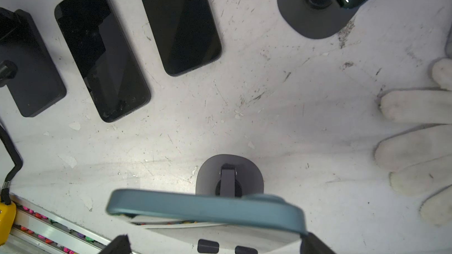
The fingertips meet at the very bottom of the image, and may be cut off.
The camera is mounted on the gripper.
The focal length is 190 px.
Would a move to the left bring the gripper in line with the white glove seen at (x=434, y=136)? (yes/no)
No
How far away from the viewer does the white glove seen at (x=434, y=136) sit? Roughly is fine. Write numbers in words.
Nineteen centimetres
